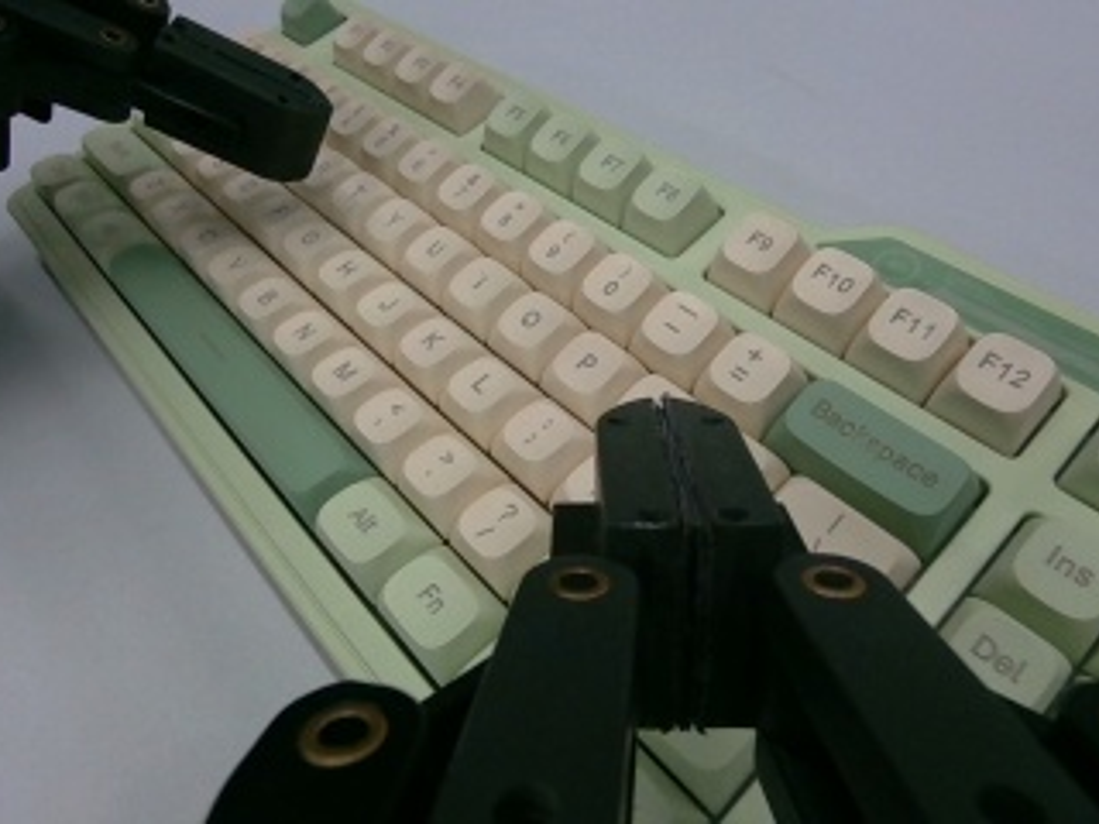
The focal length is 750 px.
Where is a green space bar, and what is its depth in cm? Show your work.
Location: (307, 458)
Opposite edges: (203, 401), (262, 353)
Size in the image = sqrt((262 - 203)**2 + (401 - 353)**2) = 76 px
Real size ~ 1.7 cm
Distance from the camera = focal length * real size / size in the image = 750 * 1.7 / 76 = 16.8 cm
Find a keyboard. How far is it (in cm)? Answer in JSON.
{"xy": [379, 327], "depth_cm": 17.6}
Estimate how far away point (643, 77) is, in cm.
27.9
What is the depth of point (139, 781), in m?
0.15
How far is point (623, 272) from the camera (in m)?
0.17
